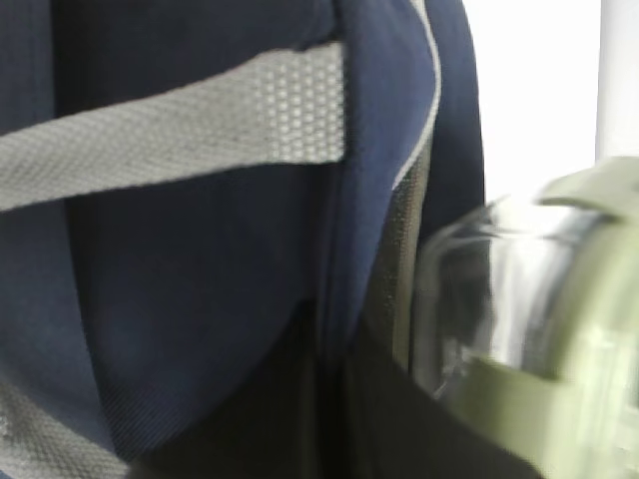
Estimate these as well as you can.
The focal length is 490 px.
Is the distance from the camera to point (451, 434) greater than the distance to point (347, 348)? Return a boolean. False
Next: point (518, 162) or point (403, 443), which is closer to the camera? Point (403, 443)
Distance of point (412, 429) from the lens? 6.6 centimeters
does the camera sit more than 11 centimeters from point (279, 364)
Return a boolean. False
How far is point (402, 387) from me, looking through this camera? 7.9 centimeters
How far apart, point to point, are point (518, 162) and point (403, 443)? 54.3 centimeters
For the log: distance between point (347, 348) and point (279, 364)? 1.4 centimeters
